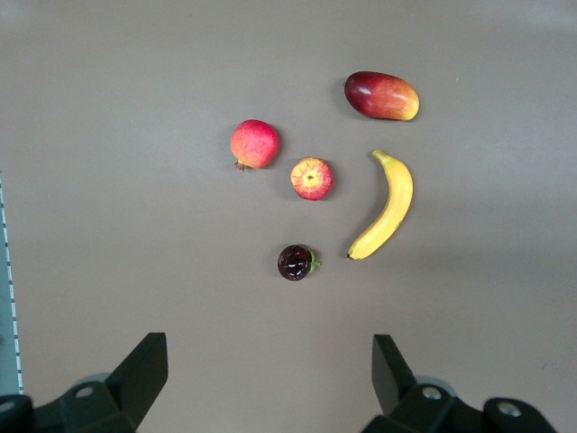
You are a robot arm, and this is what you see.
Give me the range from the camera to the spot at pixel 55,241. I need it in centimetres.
About 69.0 cm
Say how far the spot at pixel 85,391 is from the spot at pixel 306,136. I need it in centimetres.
About 55.3 cm
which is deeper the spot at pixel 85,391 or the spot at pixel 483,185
The spot at pixel 483,185
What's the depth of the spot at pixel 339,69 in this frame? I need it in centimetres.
About 59.0 cm
